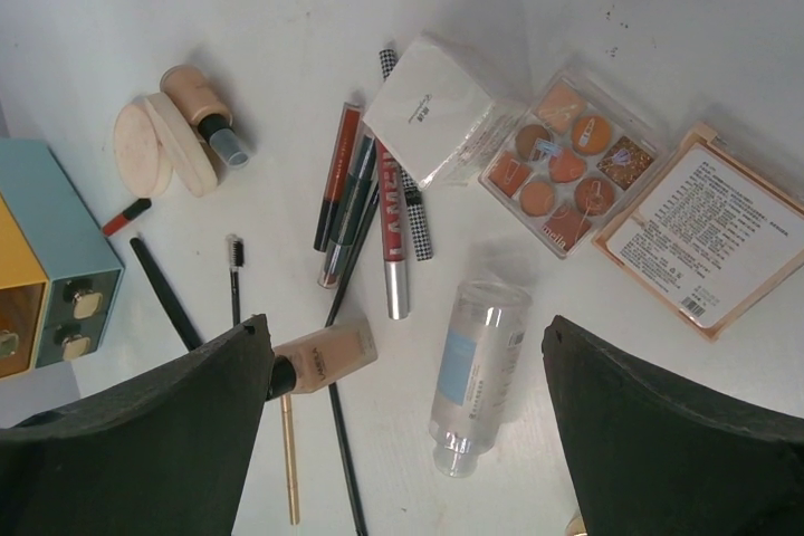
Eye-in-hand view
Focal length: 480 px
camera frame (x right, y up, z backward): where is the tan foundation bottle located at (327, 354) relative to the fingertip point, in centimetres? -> [-5.3, -3.8, -15.8]
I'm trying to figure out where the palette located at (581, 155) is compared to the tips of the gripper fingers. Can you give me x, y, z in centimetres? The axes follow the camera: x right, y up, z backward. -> [8.3, 7.1, -8.3]
